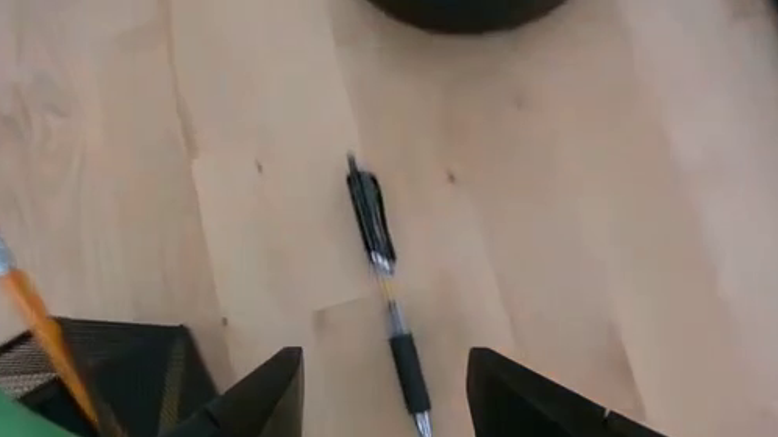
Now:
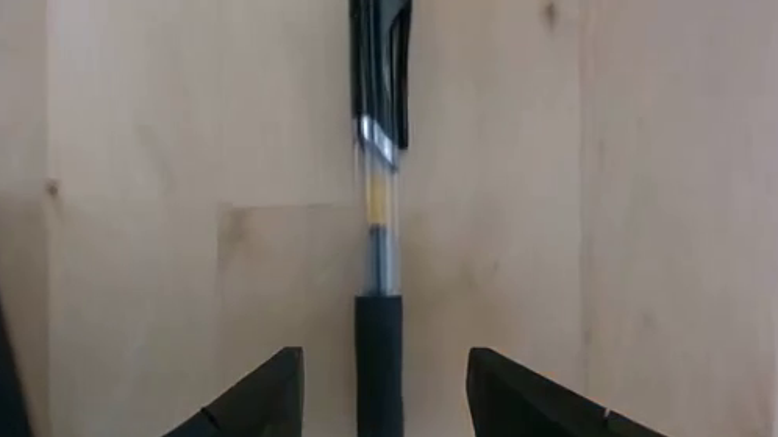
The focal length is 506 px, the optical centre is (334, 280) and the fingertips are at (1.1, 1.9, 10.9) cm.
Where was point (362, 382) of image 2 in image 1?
[402, 382]
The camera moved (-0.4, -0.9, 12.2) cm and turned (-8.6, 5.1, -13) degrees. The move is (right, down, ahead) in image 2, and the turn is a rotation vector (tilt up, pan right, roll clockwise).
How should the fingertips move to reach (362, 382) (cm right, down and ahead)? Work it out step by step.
In image 1: (402, 382)
Lens distortion: small
With the camera's turn undone = (402, 382) rotated by (8.6, -5.1, 13) degrees = (340, 312)
Shift in y = 312 - 382 = -70 px
Pixels from centre = 312 - 280 = 32 px
Depth = (focal length × move down - pixels from centre × move ahead) / shift = (506 × (-0.9) - 32 × 12.2) / (-70) = (-455.4 - 390.4) / (-70) = -845.8 / (-70) = 12.1 cm
Right of the camera = (x - centre x) × depth / focal length = (362 - 334) × 12.1 / 506 = 0.7 cm
Down from the camera = (y - centre y) × depth / focal length = (382 - 280) × 12.1 / 506 = 2.4 cm
Offset = (right, down, depth) - fingertips = (0.7, 2.4, 12.1) - (1.1, 1.9, 10.9) = (-0.4, 0.5, 1.2) cm
If I closed now, would that point be between the fingertips? maybe
